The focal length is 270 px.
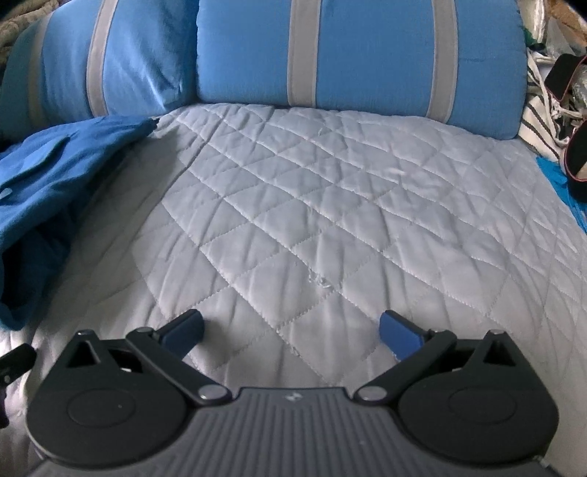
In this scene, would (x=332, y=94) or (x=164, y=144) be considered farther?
(x=332, y=94)

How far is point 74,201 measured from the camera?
185 mm

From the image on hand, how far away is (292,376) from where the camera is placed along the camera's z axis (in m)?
0.125

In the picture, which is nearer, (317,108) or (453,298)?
(453,298)

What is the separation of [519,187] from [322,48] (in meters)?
0.324

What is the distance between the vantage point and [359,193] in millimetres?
235

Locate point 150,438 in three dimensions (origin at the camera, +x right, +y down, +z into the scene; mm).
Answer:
(-27, 37, 37)

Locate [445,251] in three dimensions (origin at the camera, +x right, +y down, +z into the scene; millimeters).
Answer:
(113, 4, 177)

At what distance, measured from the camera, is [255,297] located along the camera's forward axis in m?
0.160

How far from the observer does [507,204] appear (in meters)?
0.211

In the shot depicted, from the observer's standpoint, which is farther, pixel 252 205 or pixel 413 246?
pixel 252 205

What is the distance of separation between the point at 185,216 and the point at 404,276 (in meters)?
0.175

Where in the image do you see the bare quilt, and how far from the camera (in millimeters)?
(312, 206), 222 millimeters

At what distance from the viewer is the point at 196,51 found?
0.349 metres

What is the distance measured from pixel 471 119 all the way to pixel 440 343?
1.405 ft

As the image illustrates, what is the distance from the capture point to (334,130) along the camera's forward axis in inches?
12.91

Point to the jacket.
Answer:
(48, 184)

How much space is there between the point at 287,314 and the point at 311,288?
0.023m

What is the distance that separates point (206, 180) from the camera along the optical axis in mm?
253
